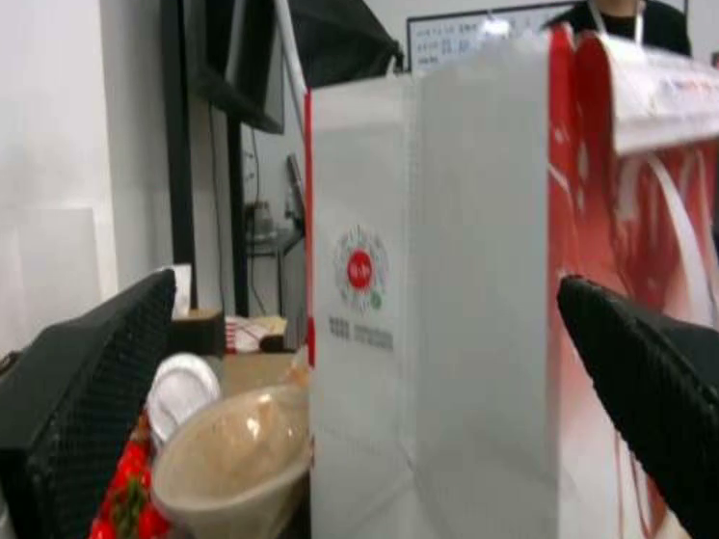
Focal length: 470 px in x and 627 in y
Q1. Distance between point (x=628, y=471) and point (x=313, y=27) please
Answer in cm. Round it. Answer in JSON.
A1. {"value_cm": 121}

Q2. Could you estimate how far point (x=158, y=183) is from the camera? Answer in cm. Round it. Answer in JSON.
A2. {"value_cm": 101}

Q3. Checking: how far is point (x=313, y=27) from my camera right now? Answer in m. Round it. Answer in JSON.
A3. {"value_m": 1.29}

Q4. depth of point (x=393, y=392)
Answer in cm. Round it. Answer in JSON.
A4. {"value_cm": 29}

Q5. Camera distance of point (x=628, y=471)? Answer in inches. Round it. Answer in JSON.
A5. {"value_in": 11}

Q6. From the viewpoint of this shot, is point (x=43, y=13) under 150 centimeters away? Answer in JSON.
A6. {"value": true}

